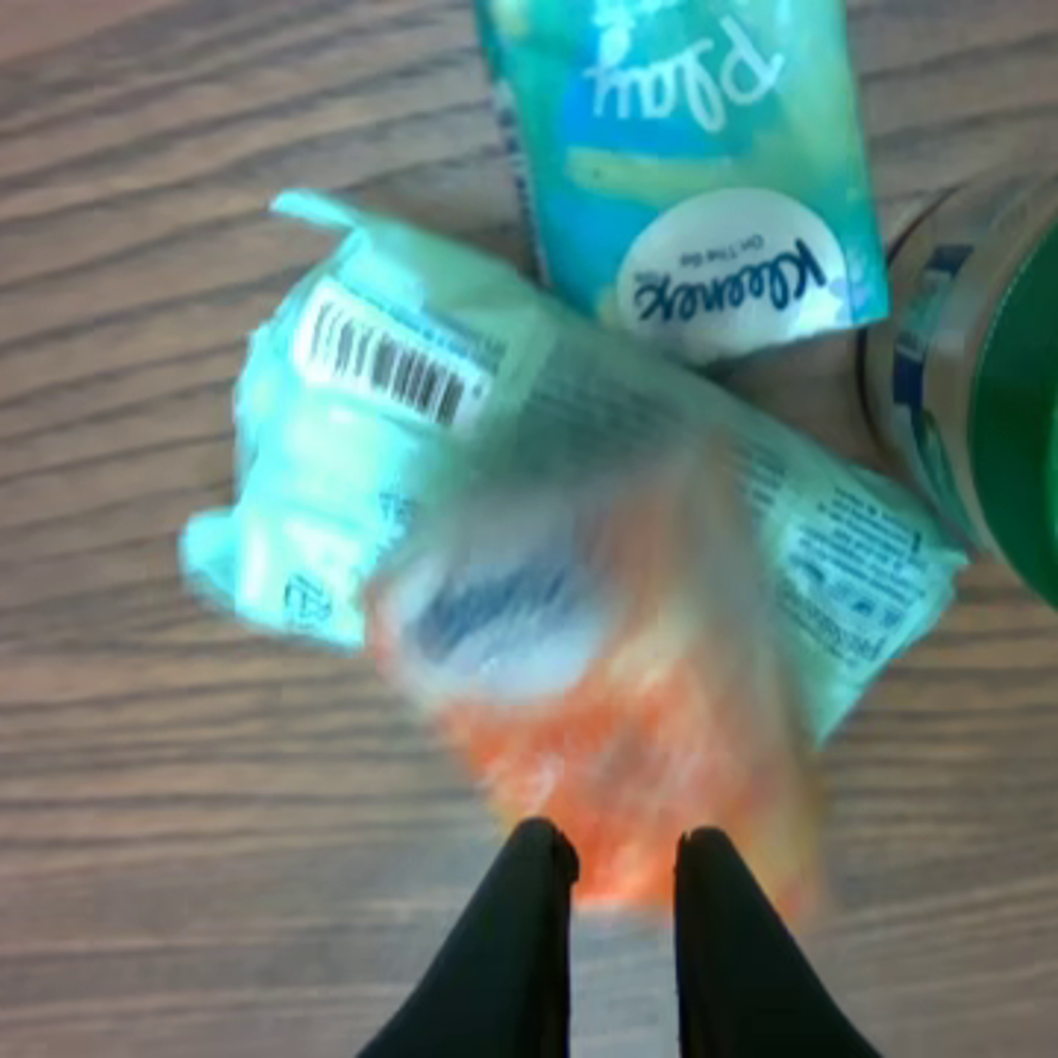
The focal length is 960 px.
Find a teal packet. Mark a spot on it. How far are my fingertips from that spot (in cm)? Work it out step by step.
Where the fingertips would meet: at (648, 874), depth: about 9.5 cm
Teal packet: at (674, 101), depth: about 14.0 cm
Forward = object depth - fingertip depth = 14.0 - 9.5 = 4.5 cm
Right of the fingertips: about 0.4 cm
Down from the fingertips: about -9.7 cm
Total distance = sqrt(forward^2 + right^2 + down^2) = sqrt(4.5^2 + 0.4^2 + (-9.7)^2) = 10.7 cm
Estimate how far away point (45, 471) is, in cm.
18.0
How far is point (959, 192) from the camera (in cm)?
15.0
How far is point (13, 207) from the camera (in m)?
0.17
